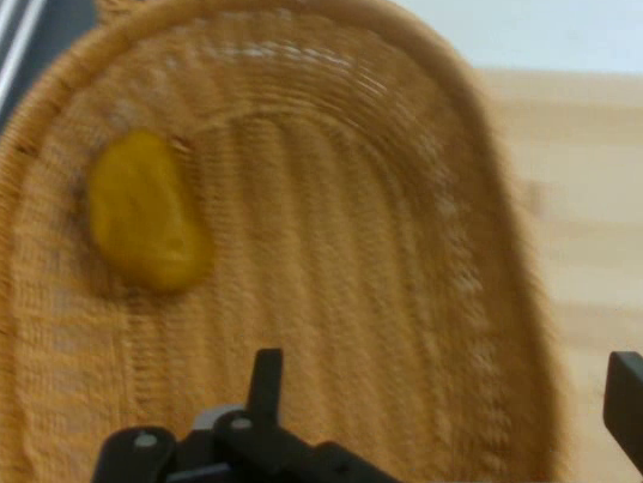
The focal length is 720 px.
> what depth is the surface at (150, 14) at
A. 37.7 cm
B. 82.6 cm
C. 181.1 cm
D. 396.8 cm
A. 37.7 cm
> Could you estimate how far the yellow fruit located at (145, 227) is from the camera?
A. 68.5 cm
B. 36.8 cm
B. 36.8 cm
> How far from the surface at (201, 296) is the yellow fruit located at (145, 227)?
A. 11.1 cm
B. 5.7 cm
B. 5.7 cm
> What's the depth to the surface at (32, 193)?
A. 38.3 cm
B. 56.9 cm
A. 38.3 cm
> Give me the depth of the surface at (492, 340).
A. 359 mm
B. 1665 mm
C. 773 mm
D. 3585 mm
A. 359 mm
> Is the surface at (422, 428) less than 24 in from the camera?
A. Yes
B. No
A. Yes
